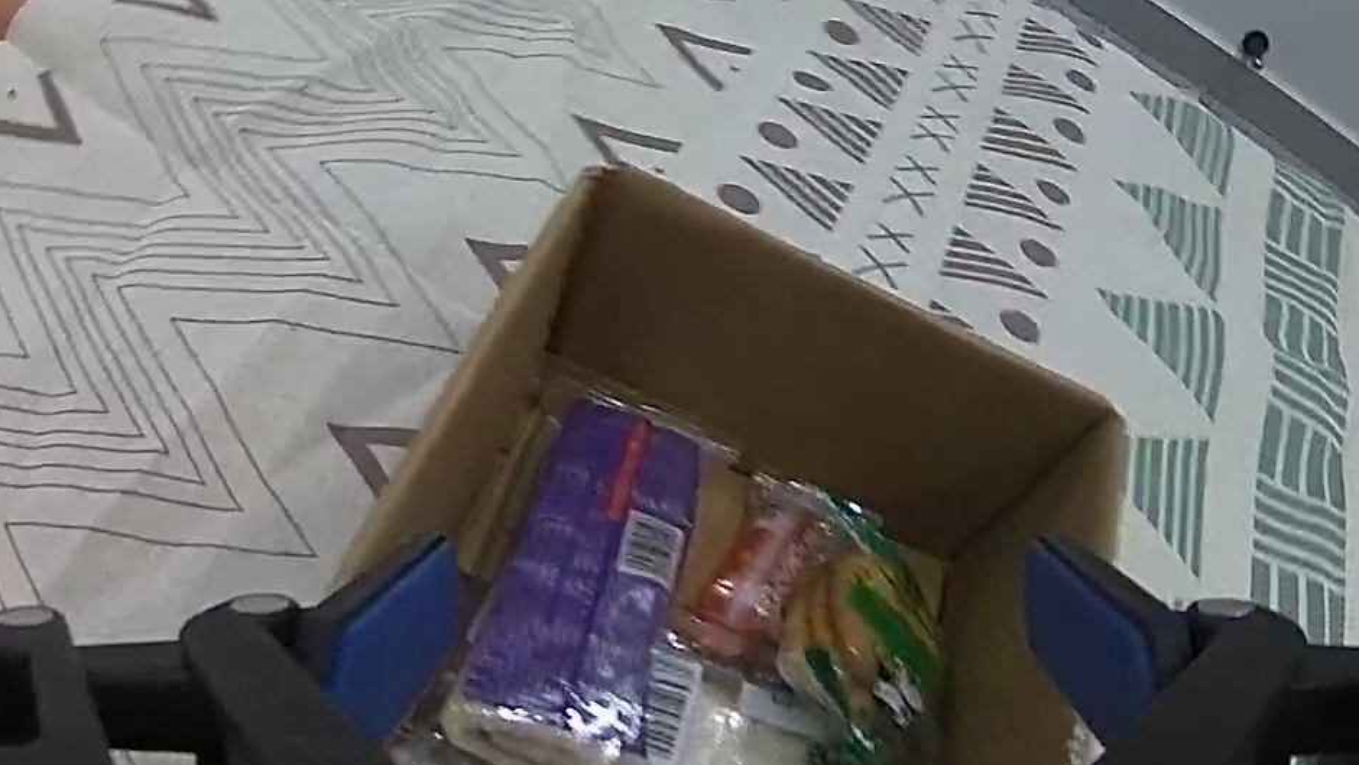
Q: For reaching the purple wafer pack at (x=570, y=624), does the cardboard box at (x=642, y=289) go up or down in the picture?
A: Down.
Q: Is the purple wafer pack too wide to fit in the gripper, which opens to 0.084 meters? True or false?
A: False.
